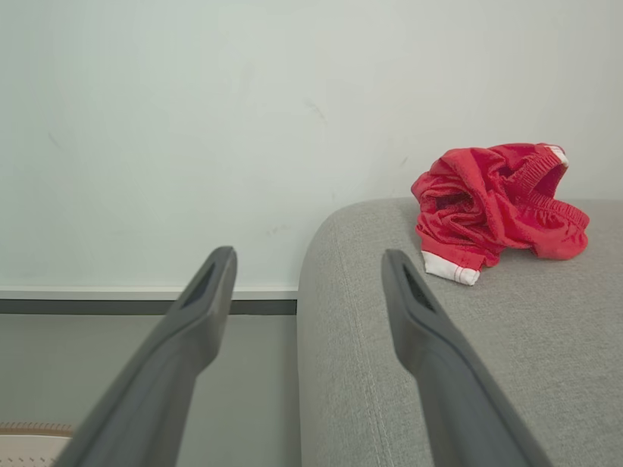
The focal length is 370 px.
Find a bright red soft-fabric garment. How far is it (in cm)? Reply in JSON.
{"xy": [492, 211], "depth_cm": 33.9}
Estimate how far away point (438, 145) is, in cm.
64.2
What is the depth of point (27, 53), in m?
0.535
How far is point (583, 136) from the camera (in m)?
0.644
